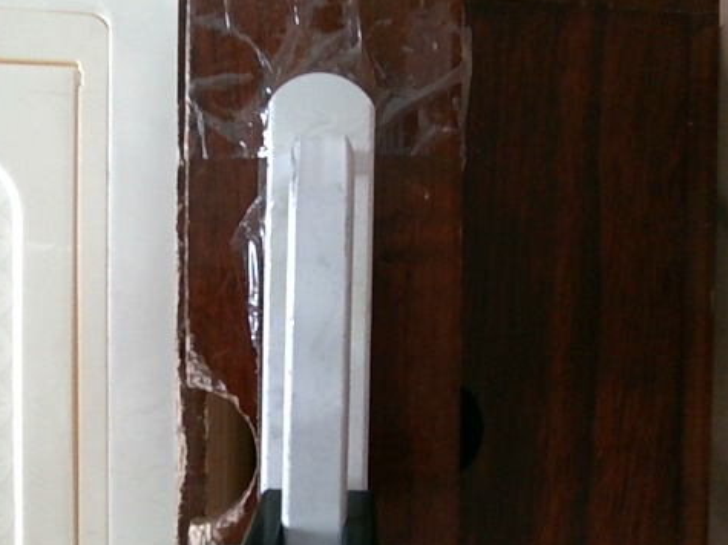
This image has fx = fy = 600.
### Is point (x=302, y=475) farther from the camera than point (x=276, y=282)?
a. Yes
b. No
b

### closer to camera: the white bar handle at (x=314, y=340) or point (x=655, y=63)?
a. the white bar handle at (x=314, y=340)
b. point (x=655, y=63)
a

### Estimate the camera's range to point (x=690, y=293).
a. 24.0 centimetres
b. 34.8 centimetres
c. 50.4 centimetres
a

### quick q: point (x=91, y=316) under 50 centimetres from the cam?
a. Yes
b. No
a

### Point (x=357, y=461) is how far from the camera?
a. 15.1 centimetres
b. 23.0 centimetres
a

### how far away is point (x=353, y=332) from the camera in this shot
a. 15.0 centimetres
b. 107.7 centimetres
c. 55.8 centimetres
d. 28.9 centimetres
a

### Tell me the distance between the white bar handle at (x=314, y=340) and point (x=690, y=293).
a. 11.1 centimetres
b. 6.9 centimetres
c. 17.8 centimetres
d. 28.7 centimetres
c

